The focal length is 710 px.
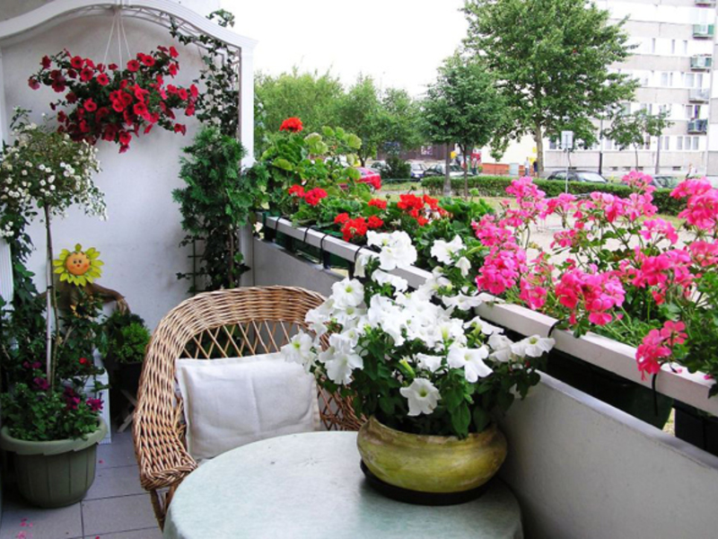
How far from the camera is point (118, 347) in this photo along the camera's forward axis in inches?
132

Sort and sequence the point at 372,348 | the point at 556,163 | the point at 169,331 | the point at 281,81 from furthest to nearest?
1. the point at 281,81
2. the point at 556,163
3. the point at 169,331
4. the point at 372,348

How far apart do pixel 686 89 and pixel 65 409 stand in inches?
277

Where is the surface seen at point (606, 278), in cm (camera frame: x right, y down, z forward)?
(40, 2, 115)

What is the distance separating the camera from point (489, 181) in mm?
4582

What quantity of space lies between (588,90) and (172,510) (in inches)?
433

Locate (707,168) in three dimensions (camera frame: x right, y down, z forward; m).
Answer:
(0.98, -0.28, 2.00)

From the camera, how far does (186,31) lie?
3.48 m

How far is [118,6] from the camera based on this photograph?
129 inches

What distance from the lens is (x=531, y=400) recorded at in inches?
50.8

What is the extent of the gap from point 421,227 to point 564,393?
3.78 ft

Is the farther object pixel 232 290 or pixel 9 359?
pixel 9 359

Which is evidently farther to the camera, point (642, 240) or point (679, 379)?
point (642, 240)

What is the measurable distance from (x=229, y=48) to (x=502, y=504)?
2875 millimetres

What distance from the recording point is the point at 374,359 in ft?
3.93

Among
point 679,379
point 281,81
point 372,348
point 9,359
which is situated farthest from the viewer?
point 281,81

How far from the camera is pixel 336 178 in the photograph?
3682 mm

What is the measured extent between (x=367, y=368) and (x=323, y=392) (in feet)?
3.02

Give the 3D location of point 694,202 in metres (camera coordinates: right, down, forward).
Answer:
(0.48, -0.10, 1.02)

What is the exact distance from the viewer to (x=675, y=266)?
103cm

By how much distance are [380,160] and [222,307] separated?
10206mm

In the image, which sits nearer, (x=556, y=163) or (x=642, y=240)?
(x=642, y=240)

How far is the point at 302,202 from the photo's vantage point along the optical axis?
332 cm
